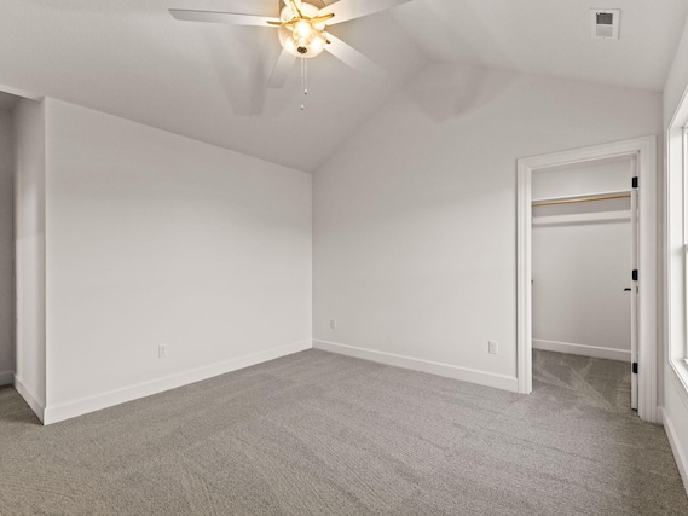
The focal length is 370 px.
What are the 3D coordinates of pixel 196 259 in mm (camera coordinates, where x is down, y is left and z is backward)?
(11, 1520, -3854)

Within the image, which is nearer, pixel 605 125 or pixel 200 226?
pixel 605 125

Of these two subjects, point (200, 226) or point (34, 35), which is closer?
point (34, 35)

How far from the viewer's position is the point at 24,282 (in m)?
3.41

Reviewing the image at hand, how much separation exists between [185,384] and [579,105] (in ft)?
14.4

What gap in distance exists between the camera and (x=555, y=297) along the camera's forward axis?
503 centimetres

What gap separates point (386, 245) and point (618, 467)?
9.32 feet

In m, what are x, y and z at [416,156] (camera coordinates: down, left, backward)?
(-1.13, -0.81, -4.17)

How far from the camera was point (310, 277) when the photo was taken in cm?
519

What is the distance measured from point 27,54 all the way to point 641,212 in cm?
456

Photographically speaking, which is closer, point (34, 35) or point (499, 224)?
point (34, 35)

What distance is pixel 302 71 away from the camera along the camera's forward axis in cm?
333

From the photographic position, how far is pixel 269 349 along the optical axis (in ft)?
15.0

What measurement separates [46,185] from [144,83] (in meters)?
1.09

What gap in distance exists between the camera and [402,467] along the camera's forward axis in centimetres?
223

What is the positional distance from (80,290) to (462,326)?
3.47 m

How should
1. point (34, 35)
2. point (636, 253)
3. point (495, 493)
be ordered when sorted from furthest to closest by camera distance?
1. point (636, 253)
2. point (34, 35)
3. point (495, 493)

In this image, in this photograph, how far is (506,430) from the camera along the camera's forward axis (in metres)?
2.70

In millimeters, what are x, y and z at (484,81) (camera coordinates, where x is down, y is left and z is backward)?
(-1741, -1381, -3683)

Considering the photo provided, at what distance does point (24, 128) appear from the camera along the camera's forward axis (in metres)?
3.38

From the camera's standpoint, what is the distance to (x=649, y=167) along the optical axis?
2.83 metres

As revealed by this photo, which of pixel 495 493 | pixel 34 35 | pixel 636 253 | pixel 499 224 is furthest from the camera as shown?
pixel 499 224

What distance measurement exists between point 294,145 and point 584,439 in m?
3.93
